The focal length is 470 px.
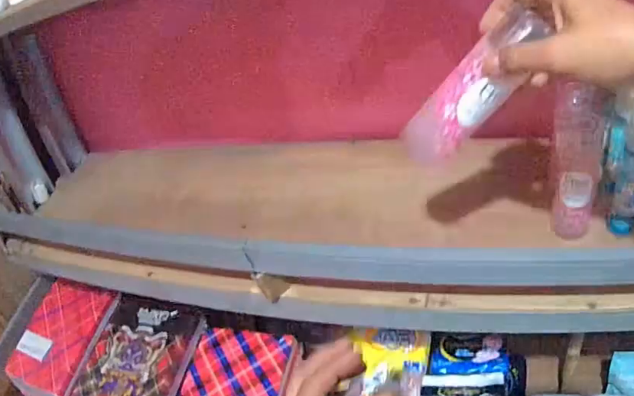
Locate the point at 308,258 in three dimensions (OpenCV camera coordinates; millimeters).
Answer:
(-10, 63, 492)

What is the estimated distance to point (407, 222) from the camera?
21.88 inches

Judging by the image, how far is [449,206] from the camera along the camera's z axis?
1.837ft

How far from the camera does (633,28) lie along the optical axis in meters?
0.208

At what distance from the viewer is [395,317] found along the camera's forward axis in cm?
47.9

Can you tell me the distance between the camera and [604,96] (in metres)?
0.434

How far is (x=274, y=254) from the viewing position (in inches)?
20.02

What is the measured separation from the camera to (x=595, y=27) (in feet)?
0.733

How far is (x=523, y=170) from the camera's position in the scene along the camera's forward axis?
1.883 feet

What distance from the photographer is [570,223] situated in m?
0.444
